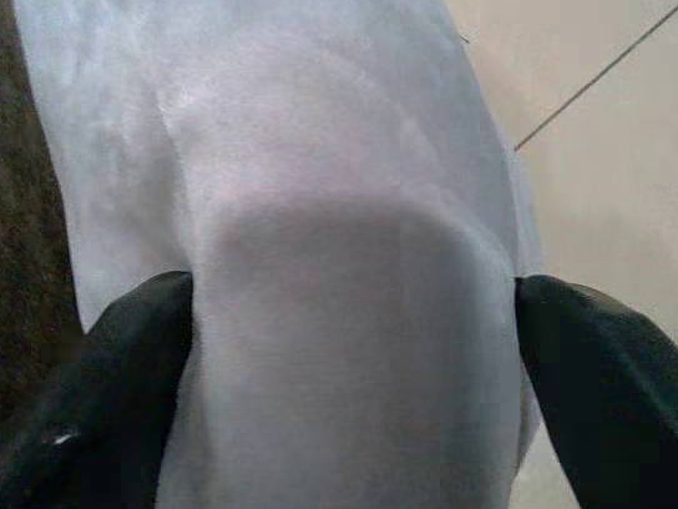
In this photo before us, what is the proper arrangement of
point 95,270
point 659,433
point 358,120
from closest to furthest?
point 659,433
point 358,120
point 95,270

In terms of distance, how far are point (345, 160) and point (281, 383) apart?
0.121 ft

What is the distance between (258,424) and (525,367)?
0.052 metres

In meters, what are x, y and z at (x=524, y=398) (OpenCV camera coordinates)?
(0.036, 0.028, 0.101)

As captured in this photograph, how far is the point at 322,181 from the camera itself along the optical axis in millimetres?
81

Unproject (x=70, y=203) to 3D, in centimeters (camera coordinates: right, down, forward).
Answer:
(-6.6, -1.2, 12.2)

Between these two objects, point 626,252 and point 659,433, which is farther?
point 626,252

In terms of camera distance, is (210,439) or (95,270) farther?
(95,270)

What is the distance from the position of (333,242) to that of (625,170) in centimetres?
41.6

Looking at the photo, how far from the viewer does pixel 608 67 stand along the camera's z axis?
43.5 centimetres

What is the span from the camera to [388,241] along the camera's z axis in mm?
79

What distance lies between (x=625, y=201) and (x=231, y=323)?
0.415m

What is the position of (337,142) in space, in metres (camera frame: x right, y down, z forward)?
(0.000, -0.019, 0.084)

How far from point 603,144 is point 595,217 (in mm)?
64

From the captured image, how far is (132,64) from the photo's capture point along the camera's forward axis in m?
0.100

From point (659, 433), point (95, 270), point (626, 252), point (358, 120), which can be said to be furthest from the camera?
point (626, 252)

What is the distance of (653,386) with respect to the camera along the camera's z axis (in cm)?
6.5

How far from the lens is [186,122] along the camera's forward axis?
8.9cm

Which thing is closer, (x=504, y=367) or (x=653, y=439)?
(x=653, y=439)

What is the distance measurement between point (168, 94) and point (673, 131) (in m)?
0.450

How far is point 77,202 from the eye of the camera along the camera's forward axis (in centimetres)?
11.8

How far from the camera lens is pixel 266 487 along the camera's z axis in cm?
7.6

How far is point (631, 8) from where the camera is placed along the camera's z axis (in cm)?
44.3
